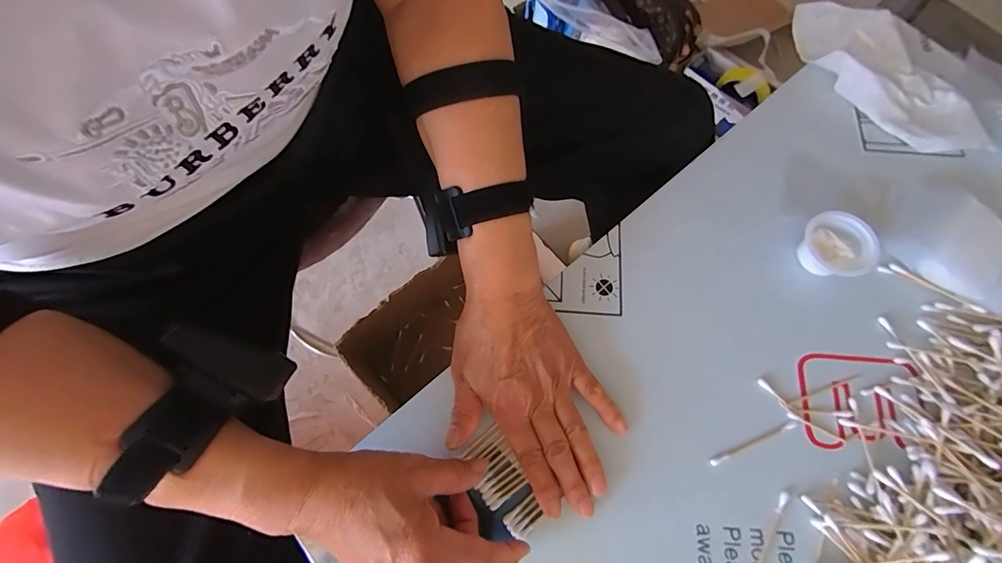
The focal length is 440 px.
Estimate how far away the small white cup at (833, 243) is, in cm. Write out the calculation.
Opposite edges: (796, 250), (881, 250)
Real size ~ 6.9 cm
Apparent size = 881 - 796 = 85 px
Distance = focal length * real size / apparent size = 440 * 6.9 / 85 = 35.7 cm
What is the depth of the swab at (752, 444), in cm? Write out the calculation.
Opposite edges: (709, 463), (795, 421)
Real size ~ 7.0 cm
Apparent size = sqrt((795 - 709)**2 + (463 - 421)**2) = 96 px
Distance = focal length * real size / apparent size = 440 * 7.0 / 96 = 32.1 cm
